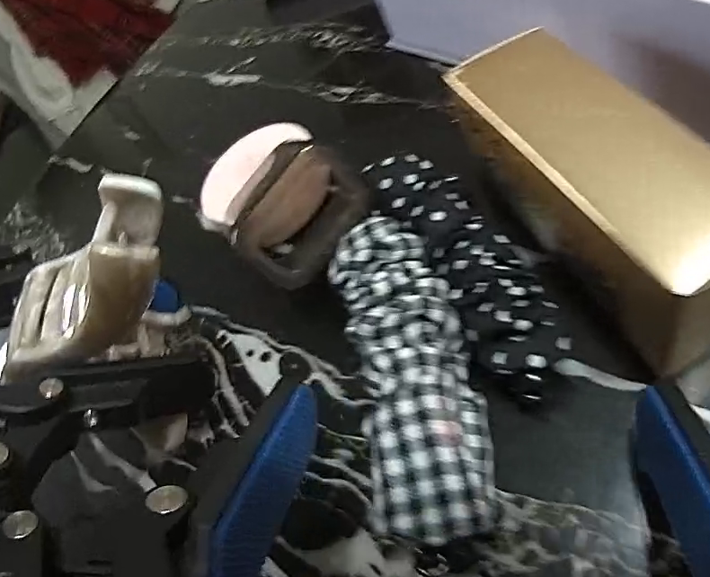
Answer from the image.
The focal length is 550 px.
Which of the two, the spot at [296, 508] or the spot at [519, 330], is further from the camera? spot at [296, 508]
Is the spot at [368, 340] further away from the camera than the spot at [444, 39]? Nope.
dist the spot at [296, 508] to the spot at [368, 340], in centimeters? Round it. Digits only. 6
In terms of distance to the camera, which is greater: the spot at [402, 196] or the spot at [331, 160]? spot at [331, 160]
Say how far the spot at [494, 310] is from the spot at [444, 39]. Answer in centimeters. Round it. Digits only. 14
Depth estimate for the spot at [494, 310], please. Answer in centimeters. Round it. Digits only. 14
